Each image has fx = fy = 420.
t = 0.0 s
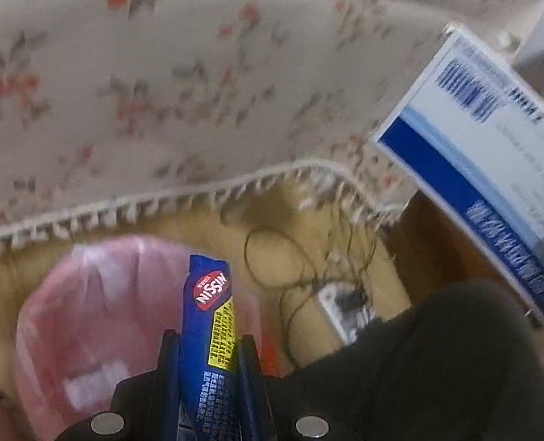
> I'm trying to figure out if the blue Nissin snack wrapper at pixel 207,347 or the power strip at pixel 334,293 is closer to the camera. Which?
The blue Nissin snack wrapper
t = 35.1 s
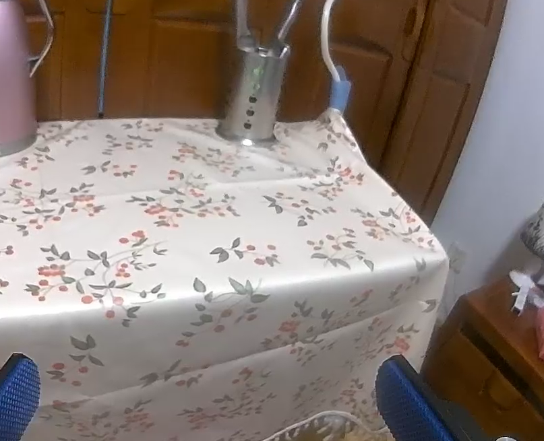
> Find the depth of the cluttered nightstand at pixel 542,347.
Approximately 0.838 m
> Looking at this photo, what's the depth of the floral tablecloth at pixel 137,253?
Approximately 0.416 m
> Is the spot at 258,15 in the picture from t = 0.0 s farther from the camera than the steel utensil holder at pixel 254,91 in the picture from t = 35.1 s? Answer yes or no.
No
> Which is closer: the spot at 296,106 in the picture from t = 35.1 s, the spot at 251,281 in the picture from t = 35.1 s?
The spot at 251,281 in the picture from t = 35.1 s
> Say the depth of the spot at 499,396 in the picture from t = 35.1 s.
Approximately 0.865 m
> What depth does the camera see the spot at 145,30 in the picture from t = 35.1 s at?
Approximately 0.682 m
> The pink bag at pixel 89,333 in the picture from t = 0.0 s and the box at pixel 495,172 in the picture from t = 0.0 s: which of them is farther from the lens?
The pink bag
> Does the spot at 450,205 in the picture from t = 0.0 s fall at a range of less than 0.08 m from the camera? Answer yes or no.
No
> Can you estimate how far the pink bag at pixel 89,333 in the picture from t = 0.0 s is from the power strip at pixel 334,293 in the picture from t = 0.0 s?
Approximately 0.542 m
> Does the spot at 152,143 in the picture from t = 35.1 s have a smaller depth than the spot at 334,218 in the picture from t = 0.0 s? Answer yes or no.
Yes
